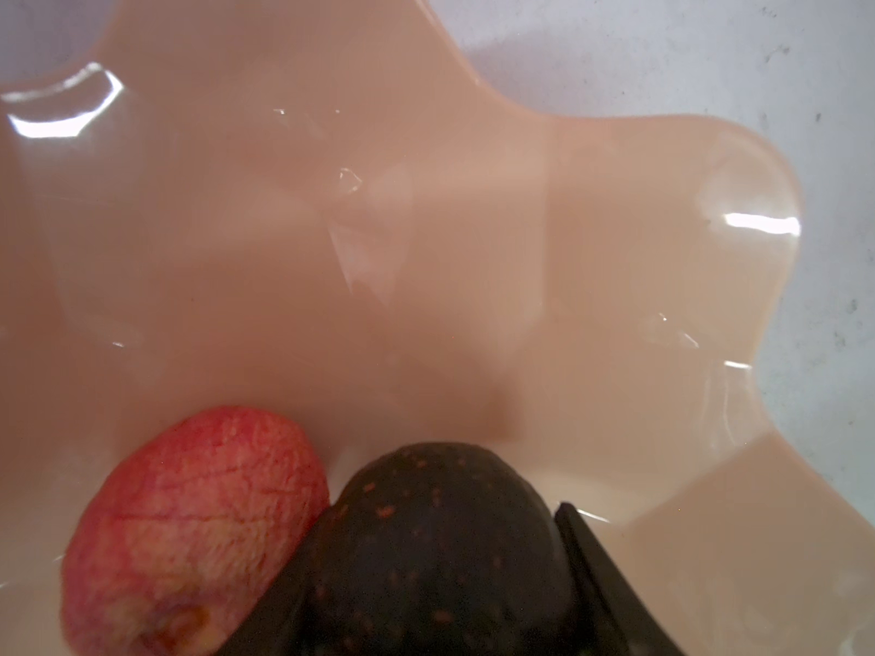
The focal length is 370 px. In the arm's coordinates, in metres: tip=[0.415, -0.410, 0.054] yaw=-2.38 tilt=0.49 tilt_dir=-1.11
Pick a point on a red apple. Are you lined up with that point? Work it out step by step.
Red apple: pixel (201, 513)
Where the gripper would land: (420, 476)
Offset right in the picture ≈ -0.052 m
Offset up in the picture ≈ 0.014 m (measured in the arm's xy plane; from this camera angle, the point appears below the landing spot)
Picture right, in the arm's axes = (cos(yaw), sin(yaw)) = (cos(-2.38), sin(-2.38)) = (-0.724, -0.690)
Picture up, in the arm's axes = (-sin(yaw), cos(yaw)) = (0.690, -0.724)
Move = offset right · picture right + offset up · picture up = -0.052 · (-0.724, -0.690) + 0.014 · (0.690, -0.724) = (0.047, 0.026) m
New position = tip + move = (0.415, -0.410) + (0.047, 0.026) = (0.462, -0.384) m
Length of the move = √(0.047² + 0.026²) = 0.054 m
Lined up (within 0.02 m)? 0.054 ≥ 0.02, so no
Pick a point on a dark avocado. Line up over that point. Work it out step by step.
Dark avocado: pixel (442, 575)
Where the gripper would land: (420, 476)
Offset right in the picture ≈ -0.003 m
Offset up in the picture ≈ 0.010 m (measured in the arm's xy plane; from this camera angle, the point appears below the landing spot)
Picture right, in the arm's axes = (cos(yaw), sin(yaw)) = (cos(-2.38), sin(-2.38)) = (-0.724, -0.690)
Picture up, in the arm's axes = (-sin(yaw), cos(yaw)) = (0.690, -0.724)
Move = offset right · picture right + offset up · picture up = -0.003 · (-0.724, -0.690) + 0.010 · (0.690, -0.724) = (0.009, -0.005) m
New position = tip + move = (0.415, -0.410) + (0.009, -0.005) = (0.424, -0.415) m
Length of the move = √(0.009² + (-0.005)²) = 0.010 m
Lined up to begin with (within 0.02 m)? 0.010 < 0.02, so yes
